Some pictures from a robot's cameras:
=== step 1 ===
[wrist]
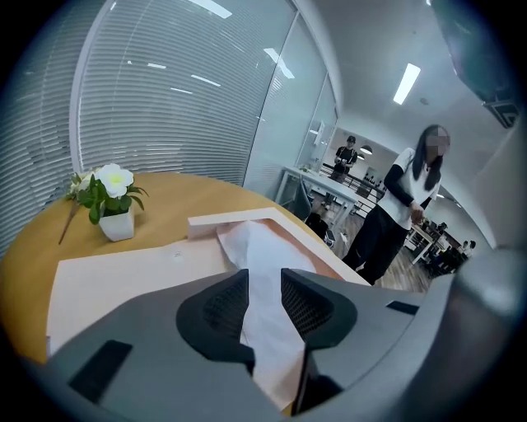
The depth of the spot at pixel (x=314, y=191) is one hundred fifty inches.
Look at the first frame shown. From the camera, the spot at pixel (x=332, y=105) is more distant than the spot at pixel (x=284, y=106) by forty-two inches.
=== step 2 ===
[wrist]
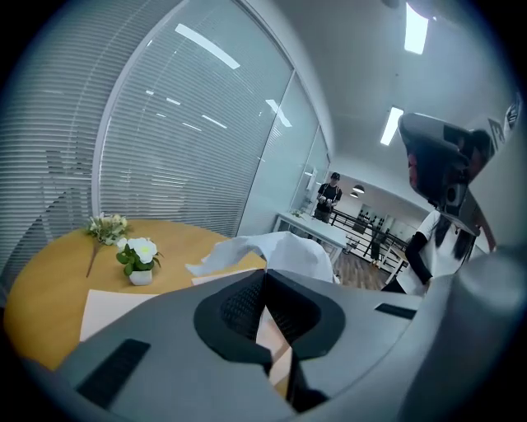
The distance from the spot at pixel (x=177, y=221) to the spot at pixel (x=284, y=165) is fifty-two inches.
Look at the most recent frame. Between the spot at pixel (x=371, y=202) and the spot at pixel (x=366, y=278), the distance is one hundred forty-eight inches.
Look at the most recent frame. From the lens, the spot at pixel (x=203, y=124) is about twenty-five inches away.
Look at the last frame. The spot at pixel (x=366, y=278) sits eighty inches from the camera.
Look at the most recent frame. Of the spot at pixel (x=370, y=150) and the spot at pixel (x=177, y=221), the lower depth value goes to the spot at pixel (x=177, y=221).
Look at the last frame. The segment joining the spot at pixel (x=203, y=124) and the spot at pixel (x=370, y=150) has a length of one hundred eighty-six inches.
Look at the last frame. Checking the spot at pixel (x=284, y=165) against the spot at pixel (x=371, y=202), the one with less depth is the spot at pixel (x=284, y=165).
